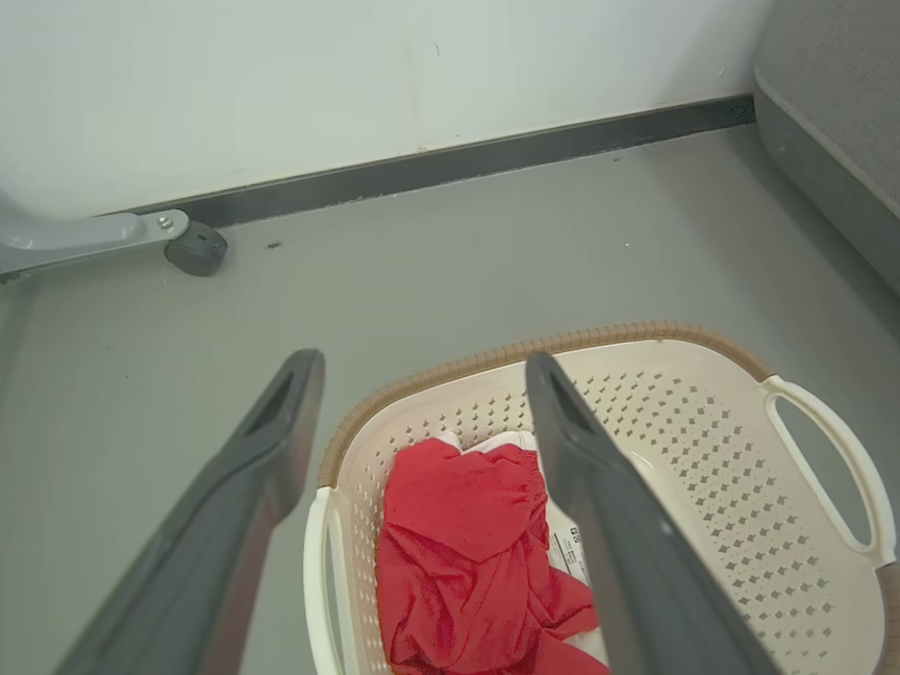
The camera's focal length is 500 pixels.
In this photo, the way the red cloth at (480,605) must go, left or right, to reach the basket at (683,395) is right.
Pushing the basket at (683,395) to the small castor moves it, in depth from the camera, farther
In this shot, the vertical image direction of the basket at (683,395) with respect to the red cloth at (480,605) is up.
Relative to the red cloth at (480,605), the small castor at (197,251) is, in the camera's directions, 28.3 cm left, 27.9 cm up and 20.7 cm forward.
